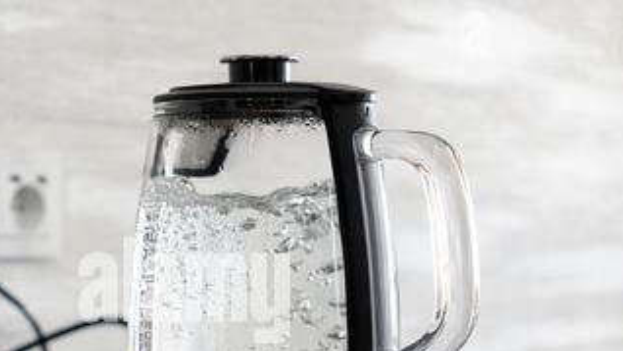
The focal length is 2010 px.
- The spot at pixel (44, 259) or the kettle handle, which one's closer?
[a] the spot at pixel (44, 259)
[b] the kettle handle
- b
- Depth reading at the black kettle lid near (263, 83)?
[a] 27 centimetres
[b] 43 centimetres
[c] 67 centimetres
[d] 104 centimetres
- d
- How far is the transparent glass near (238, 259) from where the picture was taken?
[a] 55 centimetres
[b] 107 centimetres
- b
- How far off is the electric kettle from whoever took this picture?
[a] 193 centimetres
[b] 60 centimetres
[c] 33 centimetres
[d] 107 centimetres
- d
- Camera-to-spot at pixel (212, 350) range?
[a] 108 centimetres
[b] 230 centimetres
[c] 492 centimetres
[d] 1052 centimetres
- a
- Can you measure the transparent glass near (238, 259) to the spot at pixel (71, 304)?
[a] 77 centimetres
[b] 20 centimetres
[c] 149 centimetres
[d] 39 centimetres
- d
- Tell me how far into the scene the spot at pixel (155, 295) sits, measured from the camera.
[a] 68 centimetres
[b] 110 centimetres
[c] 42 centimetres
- b
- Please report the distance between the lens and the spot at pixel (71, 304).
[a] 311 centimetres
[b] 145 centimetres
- b
